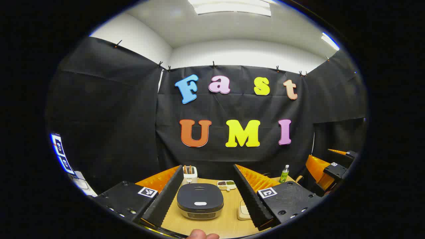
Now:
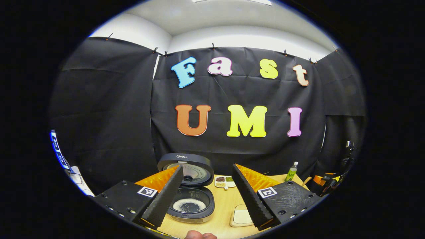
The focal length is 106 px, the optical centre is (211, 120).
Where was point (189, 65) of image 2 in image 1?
[192, 83]
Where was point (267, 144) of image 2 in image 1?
[261, 152]
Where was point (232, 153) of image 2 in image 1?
[230, 161]
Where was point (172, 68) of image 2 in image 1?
[176, 84]
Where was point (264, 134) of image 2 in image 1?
[258, 144]
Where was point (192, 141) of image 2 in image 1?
[195, 152]
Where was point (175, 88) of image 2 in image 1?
[179, 104]
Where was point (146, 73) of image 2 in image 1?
[152, 87]
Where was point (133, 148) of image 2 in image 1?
[139, 158]
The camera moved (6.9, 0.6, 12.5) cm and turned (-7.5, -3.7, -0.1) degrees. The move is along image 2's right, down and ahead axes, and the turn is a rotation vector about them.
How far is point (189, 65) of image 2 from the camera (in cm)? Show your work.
In image 1: (192, 83)
Lens distortion: too large to triangulate
Depth ≈ 89.0 cm
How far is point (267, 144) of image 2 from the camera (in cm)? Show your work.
In image 1: (261, 152)
Lens distortion: too large to triangulate
Depth ≈ 78.7 cm
